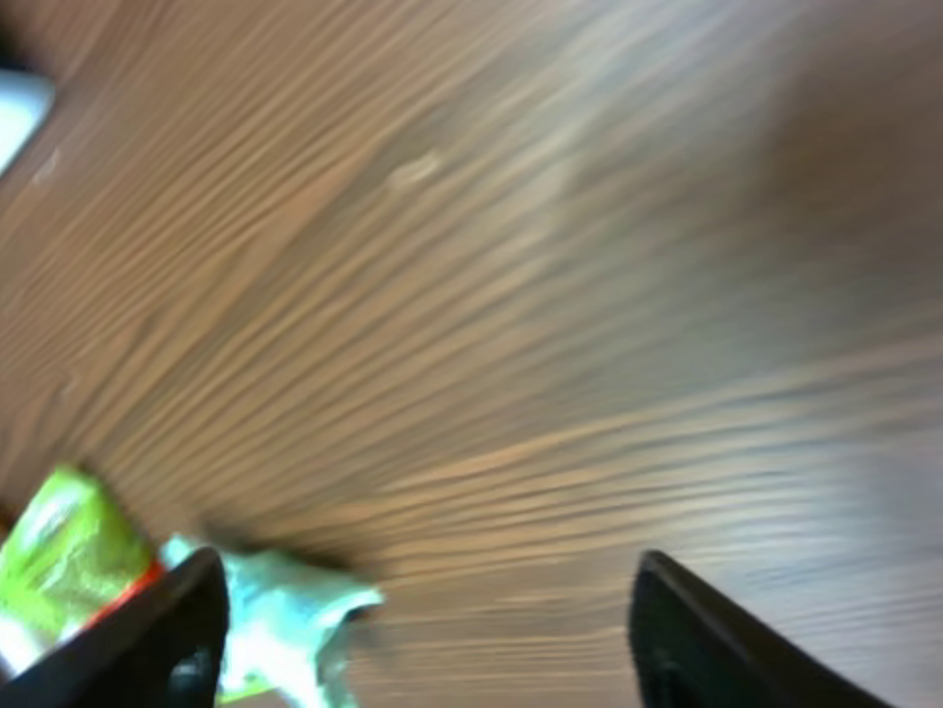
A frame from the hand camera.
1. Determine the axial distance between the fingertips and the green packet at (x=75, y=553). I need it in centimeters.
21.1 centimeters or so.
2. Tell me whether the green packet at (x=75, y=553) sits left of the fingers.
Yep.
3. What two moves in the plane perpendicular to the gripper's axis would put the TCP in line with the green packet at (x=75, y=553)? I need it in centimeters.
You'd move 20.4 centimeters to the left and 18.7 centimeters down.
